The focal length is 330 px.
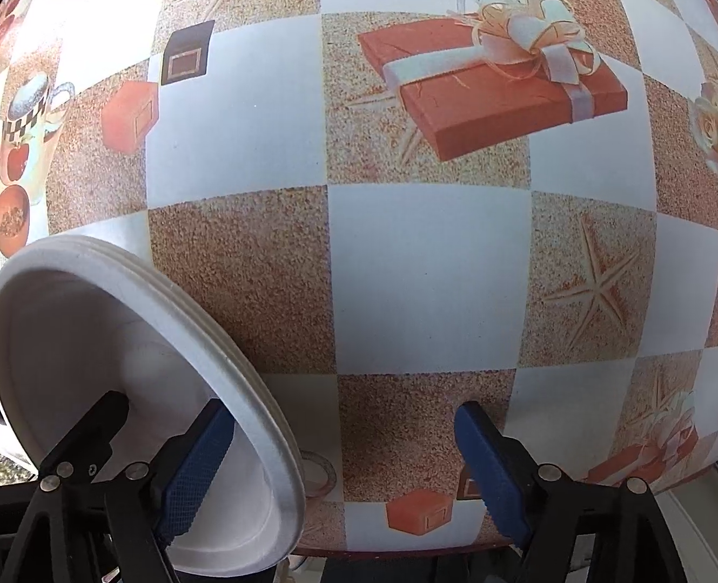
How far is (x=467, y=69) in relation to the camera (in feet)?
0.36

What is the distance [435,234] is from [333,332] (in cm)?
5.8

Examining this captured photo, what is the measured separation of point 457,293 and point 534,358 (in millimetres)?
51

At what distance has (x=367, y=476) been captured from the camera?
0.15 metres

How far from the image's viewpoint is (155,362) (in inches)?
5.35

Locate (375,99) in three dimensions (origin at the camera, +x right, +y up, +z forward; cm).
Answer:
(0.7, 7.5, 11.4)

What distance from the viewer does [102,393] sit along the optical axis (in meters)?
0.13

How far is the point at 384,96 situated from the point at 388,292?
0.258 ft

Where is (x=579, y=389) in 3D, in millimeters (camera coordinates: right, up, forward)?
(115, -49, 140)

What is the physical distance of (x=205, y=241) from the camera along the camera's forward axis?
12.9cm

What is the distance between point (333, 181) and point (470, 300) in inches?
2.85

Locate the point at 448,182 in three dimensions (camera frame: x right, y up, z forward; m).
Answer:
(0.035, 0.042, 0.121)

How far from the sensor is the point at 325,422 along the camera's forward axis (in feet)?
0.49

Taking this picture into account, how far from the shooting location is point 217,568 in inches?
4.17

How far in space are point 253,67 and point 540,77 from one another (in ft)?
0.40

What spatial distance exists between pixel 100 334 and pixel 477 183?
18.5 centimetres

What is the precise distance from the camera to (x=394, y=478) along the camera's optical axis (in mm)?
154

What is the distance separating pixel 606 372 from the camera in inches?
5.39
